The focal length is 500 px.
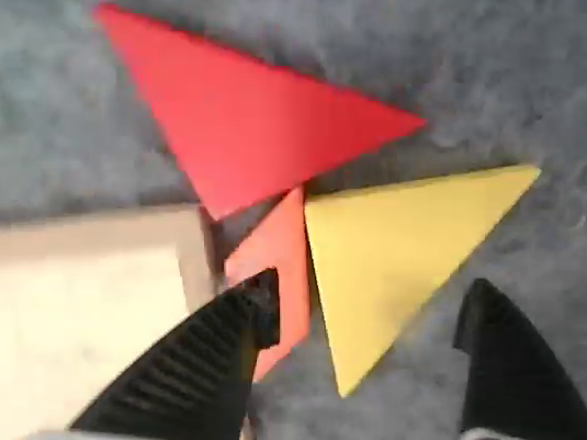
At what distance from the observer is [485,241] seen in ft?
0.511

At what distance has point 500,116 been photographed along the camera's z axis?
0.466 feet

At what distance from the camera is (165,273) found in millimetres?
163

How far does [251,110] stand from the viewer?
0.139 meters

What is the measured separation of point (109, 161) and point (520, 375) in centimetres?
12.8

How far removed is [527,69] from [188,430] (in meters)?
0.125

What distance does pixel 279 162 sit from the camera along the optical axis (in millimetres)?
144

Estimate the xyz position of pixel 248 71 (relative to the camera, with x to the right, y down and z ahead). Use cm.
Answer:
(-1.2, -4.1, 13.6)

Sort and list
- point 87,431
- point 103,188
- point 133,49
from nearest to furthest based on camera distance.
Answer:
1. point 87,431
2. point 133,49
3. point 103,188

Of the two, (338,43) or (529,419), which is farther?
(338,43)

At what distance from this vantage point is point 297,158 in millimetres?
143

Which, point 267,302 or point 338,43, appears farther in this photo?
point 338,43

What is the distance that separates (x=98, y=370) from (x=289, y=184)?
9.5 cm

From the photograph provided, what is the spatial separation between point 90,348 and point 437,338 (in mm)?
117

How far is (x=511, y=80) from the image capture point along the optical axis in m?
0.139

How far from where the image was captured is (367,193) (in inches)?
5.76

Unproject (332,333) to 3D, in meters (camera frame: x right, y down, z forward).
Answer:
(0.013, 0.036, 0.159)

